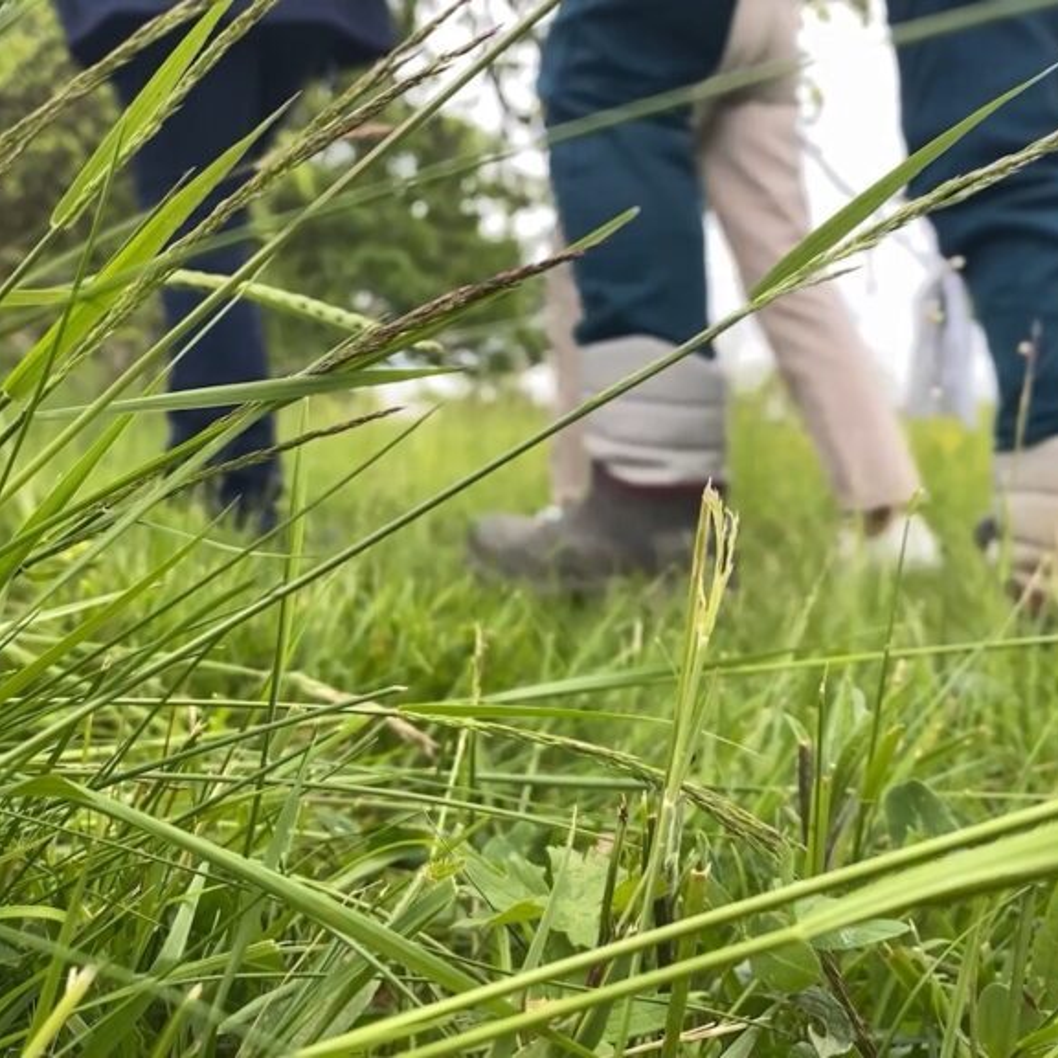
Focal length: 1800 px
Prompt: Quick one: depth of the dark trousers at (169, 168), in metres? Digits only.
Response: 2.240

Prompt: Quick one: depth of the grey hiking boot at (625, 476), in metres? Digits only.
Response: 2.126

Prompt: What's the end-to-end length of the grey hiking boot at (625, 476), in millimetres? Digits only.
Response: 328

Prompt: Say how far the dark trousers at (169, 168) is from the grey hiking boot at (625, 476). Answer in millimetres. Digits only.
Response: 689

